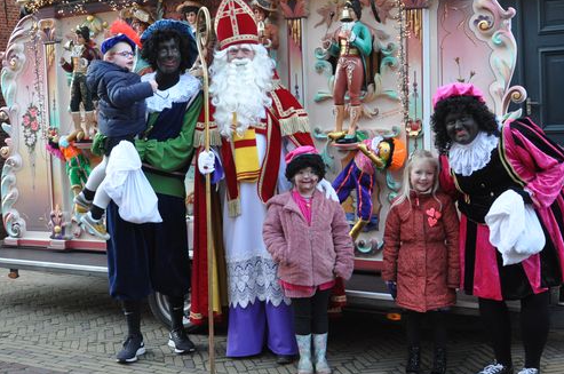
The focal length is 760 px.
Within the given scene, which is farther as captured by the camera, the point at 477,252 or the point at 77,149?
the point at 77,149

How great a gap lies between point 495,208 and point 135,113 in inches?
97.1

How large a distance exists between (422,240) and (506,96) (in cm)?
121

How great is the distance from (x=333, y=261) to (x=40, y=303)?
3.78m

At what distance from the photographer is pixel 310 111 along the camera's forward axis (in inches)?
230

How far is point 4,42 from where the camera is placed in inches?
645

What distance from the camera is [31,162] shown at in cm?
718

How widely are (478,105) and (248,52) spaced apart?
1718 millimetres

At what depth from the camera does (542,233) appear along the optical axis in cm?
433

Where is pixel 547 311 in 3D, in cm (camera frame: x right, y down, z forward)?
(158, 74, 448)

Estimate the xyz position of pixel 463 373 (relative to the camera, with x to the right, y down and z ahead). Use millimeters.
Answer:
(1181, 1209, 4908)

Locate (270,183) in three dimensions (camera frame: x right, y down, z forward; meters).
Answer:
(-0.08, -0.02, 5.29)

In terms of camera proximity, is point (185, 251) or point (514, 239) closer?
point (514, 239)

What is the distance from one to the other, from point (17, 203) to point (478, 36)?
459 centimetres

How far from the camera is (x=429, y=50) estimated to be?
5.36 meters

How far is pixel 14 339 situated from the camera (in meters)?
6.15

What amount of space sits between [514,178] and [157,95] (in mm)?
2467

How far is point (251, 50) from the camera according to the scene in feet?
17.4

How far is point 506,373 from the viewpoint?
471 cm

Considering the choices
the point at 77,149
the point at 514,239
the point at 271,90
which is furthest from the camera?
the point at 77,149

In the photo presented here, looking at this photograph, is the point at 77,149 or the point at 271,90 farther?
the point at 77,149

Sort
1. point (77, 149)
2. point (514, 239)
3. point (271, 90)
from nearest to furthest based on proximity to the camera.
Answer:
1. point (514, 239)
2. point (271, 90)
3. point (77, 149)

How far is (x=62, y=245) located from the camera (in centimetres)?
701
